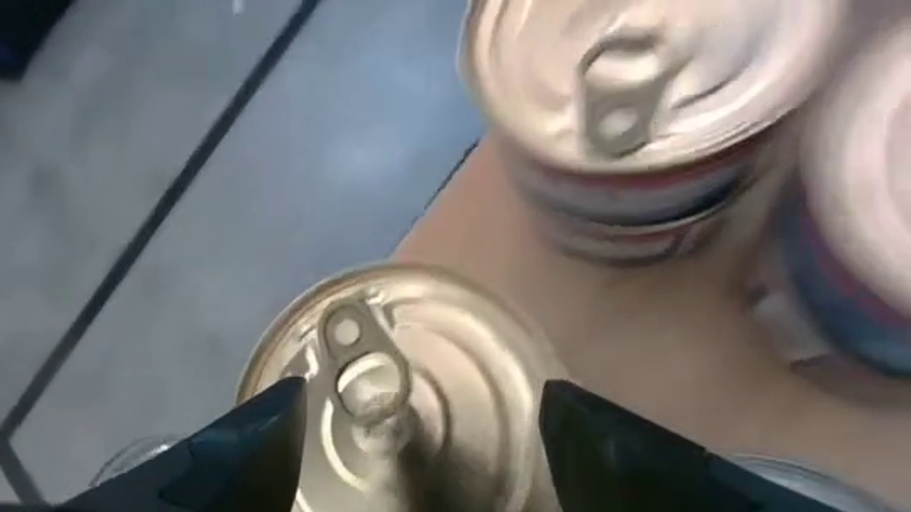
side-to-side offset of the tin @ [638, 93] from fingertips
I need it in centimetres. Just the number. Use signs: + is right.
5.2

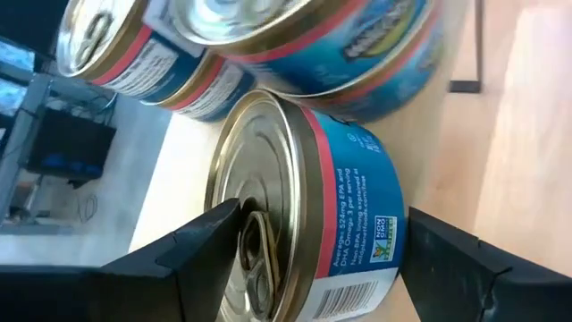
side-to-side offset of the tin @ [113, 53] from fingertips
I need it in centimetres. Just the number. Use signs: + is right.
-9.0

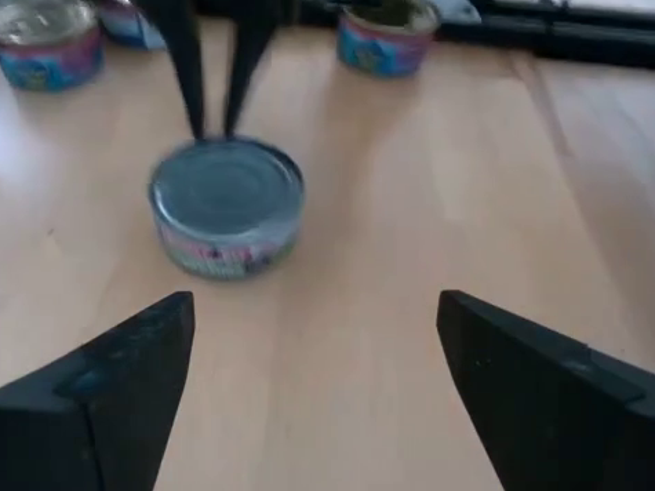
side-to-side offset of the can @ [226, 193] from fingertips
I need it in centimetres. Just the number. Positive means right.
-3.5

